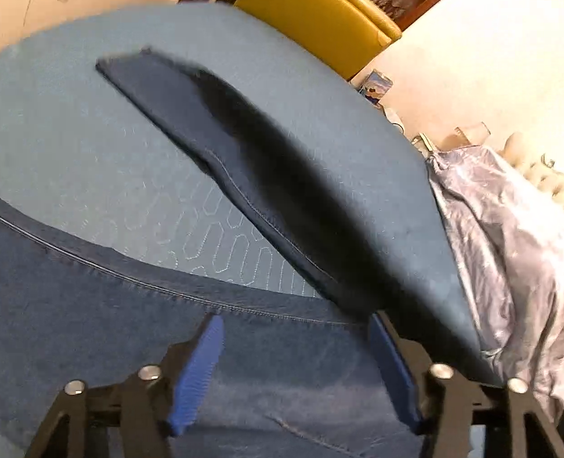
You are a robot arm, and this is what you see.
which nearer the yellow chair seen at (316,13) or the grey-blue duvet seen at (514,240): the grey-blue duvet
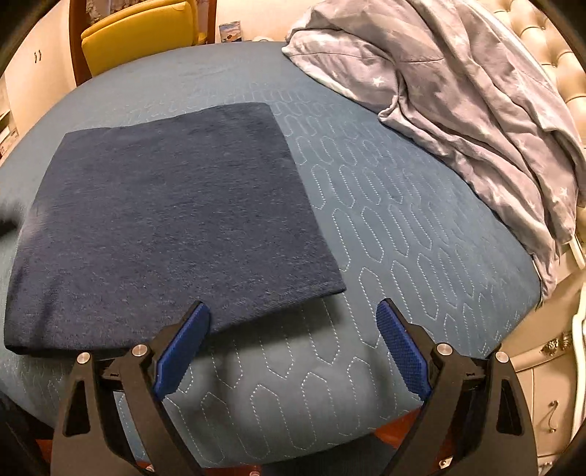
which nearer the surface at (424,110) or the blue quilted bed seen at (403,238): the blue quilted bed seen at (403,238)
